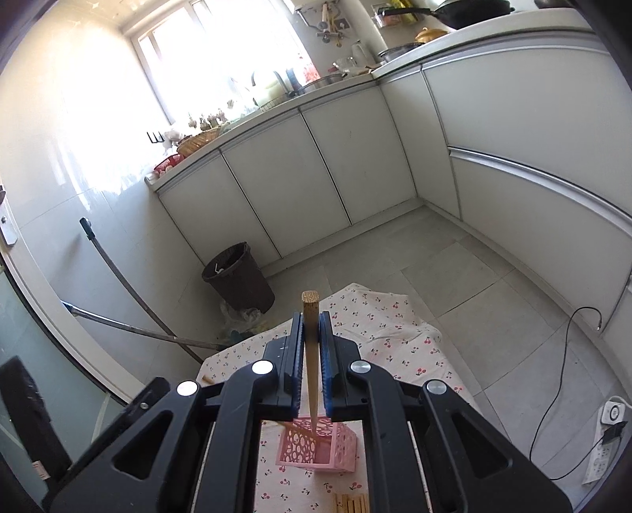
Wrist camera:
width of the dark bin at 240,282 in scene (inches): 8.5
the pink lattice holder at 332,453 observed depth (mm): 220
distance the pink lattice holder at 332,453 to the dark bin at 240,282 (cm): 85.4
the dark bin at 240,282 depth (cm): 99.8
